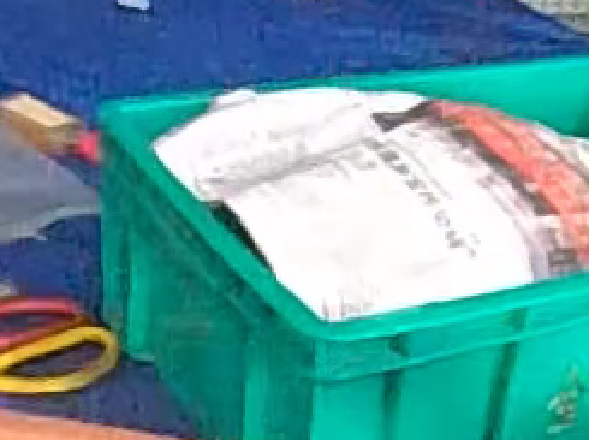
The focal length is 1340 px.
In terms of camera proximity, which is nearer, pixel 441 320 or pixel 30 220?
pixel 441 320

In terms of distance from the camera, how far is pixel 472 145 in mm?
775

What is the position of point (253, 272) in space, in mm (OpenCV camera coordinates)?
(-19, 25, 649)

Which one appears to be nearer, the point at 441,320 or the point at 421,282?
the point at 441,320

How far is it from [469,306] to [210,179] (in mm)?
218

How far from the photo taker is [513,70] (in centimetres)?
96.7

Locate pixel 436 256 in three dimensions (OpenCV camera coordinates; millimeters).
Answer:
(74, 19, 696)

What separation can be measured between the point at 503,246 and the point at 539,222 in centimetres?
3.0

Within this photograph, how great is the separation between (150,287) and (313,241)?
0.111 m

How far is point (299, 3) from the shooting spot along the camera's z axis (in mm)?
1654

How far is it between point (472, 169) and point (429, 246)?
7.5 cm

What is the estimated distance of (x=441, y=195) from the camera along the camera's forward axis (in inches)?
28.66

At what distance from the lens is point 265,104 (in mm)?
819

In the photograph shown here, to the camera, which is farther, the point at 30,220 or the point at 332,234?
the point at 30,220

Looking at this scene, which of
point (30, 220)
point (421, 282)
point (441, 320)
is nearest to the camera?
point (441, 320)

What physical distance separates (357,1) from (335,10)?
0.030 m

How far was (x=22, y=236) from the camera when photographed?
37.95 inches

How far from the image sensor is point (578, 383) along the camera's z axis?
701 mm

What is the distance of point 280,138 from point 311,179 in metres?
0.094

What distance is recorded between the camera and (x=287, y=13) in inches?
65.14

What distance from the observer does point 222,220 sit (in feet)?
2.273

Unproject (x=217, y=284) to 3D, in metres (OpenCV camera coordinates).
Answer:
(-0.039, 0.033, 0.697)

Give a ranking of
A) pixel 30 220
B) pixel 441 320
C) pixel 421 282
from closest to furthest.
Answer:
pixel 441 320 → pixel 421 282 → pixel 30 220
